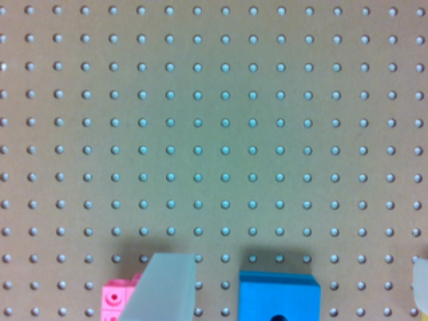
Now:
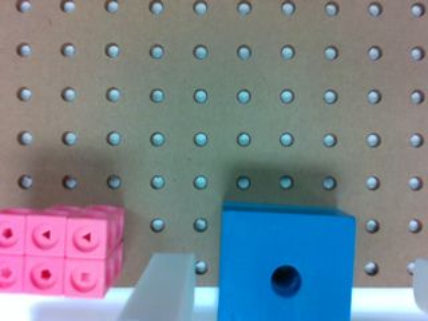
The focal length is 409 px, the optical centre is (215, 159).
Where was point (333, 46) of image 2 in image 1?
[308, 172]
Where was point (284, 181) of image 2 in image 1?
[278, 256]
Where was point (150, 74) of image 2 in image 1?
[193, 190]
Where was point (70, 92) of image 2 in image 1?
[144, 202]
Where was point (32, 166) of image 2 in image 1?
[120, 249]
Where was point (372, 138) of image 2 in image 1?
[334, 230]
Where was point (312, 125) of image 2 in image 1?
[295, 222]
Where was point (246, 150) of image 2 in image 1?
[254, 238]
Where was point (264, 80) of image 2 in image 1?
[265, 194]
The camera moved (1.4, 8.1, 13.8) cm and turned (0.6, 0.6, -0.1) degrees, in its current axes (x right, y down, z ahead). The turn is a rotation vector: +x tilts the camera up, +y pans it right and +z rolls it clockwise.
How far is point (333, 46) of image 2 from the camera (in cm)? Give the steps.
Same point in image 1: (308, 172)
Lens distortion: small
With the camera's turn undone = (308, 172) rotated by (-0.6, -0.6, 0.1) degrees = (304, 176)
Disparity in y = 176 - 46 = 130 px
Pixels from centre = 176 - 159 = 17 px
Depth = (focal length × move down - pixels from centre × move ahead) / disparity = (409 × 8.1 - 17 × 13.8) / 130 = (3312.9 - 234.6) / 130 = 3078.3 / 130 = 23.7 cm
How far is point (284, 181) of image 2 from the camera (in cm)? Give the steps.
Same point in image 1: (278, 256)
Lens distortion: small
With the camera's turn undone = (278, 256) rotated by (-0.6, -0.6, 0.1) degrees = (274, 260)
Disparity in y = 260 - 181 = 79 px
Pixels from centre = 260 - 159 = 101 px
Depth = (focal length × move down - pixels from centre × move ahead) / disparity = (409 × 8.1 - 101 × 13.8) / 79 = (3312.9 - 1393.8) / 79 = 1919.1 / 79 = 24.3 cm
